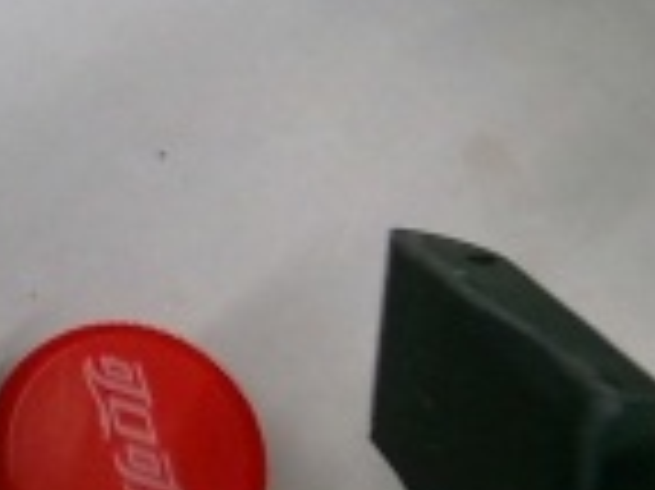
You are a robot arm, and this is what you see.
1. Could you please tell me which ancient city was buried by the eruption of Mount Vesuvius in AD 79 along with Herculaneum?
Pompeii
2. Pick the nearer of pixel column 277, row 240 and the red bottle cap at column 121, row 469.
red bottle cap at column 121, row 469
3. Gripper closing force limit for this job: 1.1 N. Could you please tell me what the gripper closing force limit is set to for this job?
The gripper closing force limit is 1.1 N.
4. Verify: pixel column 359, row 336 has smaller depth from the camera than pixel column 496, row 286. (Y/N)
N
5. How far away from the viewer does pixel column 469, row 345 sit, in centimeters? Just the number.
8
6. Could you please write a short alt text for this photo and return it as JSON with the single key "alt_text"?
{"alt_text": "A round red cap with pale lettering and a dark angular object on a light grey surface"}
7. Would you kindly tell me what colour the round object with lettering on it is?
The round object is red.
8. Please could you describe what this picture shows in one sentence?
The picture shows part of a round red cap with pale lettering at the lower left and a dark, angular object at the lower right, against a light grey surface.
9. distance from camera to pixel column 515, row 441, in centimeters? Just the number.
8
